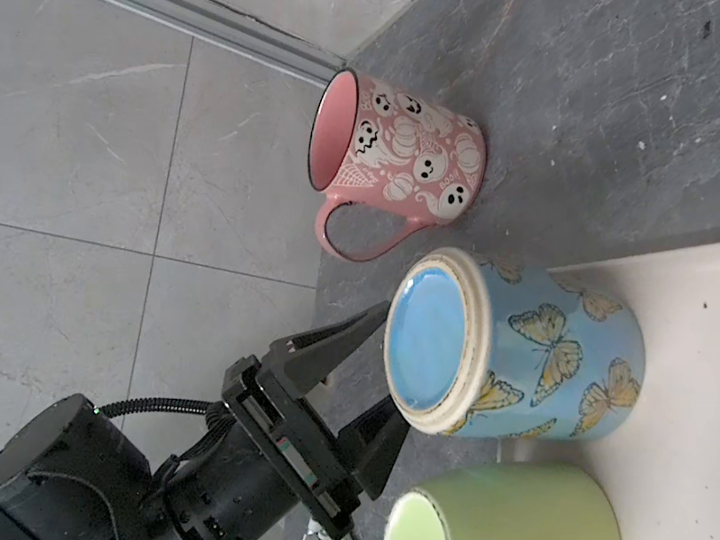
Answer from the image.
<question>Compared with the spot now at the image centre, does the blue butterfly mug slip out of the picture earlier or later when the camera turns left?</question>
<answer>earlier</answer>
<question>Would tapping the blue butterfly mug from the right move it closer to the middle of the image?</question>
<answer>yes</answer>
